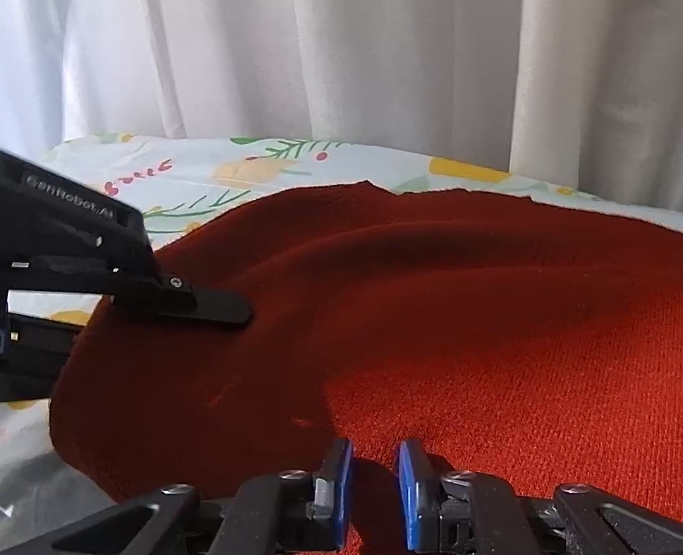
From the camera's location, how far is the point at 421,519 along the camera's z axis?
90 mm

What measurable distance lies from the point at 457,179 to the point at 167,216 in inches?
9.90

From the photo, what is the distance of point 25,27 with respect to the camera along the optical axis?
1.836 ft

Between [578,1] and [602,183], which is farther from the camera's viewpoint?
[602,183]

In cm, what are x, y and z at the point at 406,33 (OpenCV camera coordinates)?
(5.2, -21.1, 42.2)

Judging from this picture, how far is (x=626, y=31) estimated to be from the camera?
0.345 m

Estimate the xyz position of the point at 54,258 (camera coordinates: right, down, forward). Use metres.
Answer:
(-0.117, -0.010, 0.195)

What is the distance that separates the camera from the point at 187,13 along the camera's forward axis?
503mm

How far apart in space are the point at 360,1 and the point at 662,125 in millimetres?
276

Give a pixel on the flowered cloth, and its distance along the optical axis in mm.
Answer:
[241,171], 503 mm

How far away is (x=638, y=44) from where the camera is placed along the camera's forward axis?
0.345 metres

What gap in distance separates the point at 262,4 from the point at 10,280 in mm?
383

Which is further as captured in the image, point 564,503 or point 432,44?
point 432,44

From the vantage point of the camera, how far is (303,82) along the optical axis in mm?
499

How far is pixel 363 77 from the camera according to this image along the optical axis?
0.463 metres

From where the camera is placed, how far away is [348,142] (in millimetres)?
507

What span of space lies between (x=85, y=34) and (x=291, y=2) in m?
0.304

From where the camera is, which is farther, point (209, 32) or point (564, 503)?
point (209, 32)
